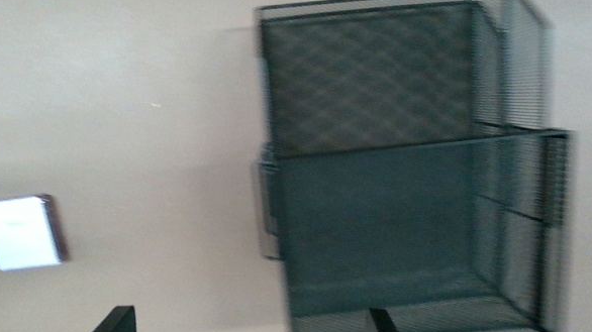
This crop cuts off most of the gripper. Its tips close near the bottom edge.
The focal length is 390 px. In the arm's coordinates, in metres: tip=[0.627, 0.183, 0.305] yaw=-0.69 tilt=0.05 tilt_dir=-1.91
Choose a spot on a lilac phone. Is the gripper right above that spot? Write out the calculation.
Lilac phone: at (21, 232)
Going straight down, the gripper lands at: (264, 183)
Offset right in the picture ≈ -0.289 m
Offset up in the picture ≈ -0.052 m
Picture right, in the arm's axes = (cos(yaw), sin(yaw)) = (cos(-0.69), sin(-0.69)) = (0.771, -0.637)
Picture up, in the arm's axes = (-sin(yaw), cos(yaw)) = (0.637, 0.771)
Move = offset right · picture right + offset up · picture up = -0.289 · (0.771, -0.637) + (-0.052) · (0.637, 0.771) = (-0.256, 0.144) m
New position = tip + move = (0.627, 0.183) + (-0.256, 0.144) = (0.371, 0.327) m
Distance to move = √((-0.256)² + 0.144²) = 0.294 m
Lined up (within 0.02 m)? 0.294 ≥ 0.02, so no
